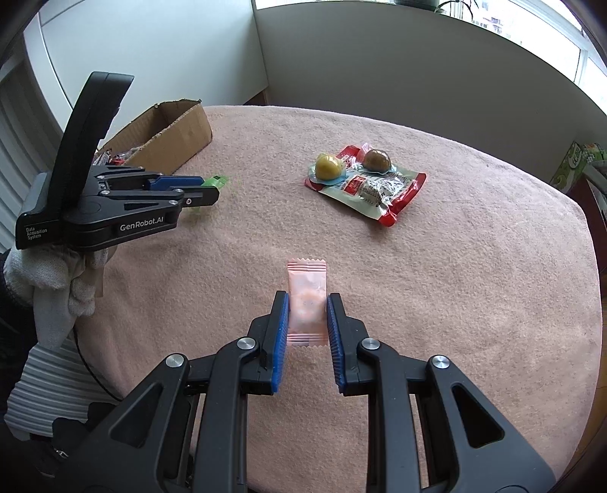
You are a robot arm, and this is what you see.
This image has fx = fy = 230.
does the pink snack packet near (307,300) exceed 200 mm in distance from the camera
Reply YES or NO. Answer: NO.
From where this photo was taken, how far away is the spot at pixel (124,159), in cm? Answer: Depth: 25.7 cm.
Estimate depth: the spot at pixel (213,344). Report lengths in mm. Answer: Close to 148 mm.
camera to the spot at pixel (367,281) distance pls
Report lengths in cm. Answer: The depth is 16.5 cm.
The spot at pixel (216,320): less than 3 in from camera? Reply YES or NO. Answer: NO.
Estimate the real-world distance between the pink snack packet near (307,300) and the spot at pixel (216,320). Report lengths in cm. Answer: They're about 8.4 cm apart.
